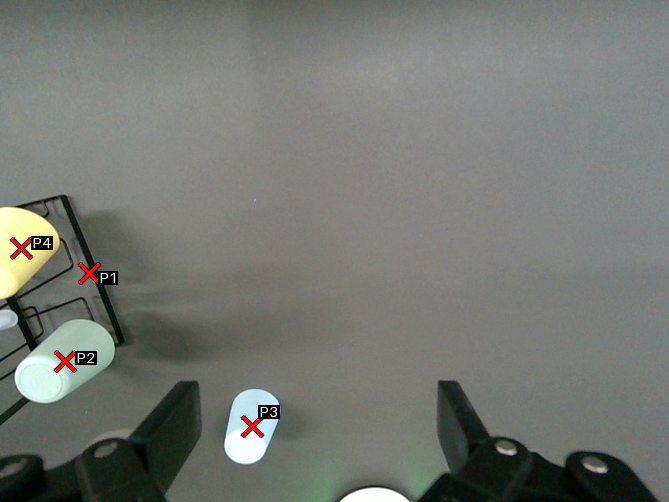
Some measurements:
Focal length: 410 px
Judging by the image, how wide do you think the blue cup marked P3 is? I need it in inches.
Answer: 2.6in
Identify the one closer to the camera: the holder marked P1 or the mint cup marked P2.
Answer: the mint cup
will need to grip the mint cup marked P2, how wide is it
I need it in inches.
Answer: 2.6in
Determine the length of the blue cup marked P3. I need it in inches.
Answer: 4.2in
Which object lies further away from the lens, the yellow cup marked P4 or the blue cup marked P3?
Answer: the blue cup
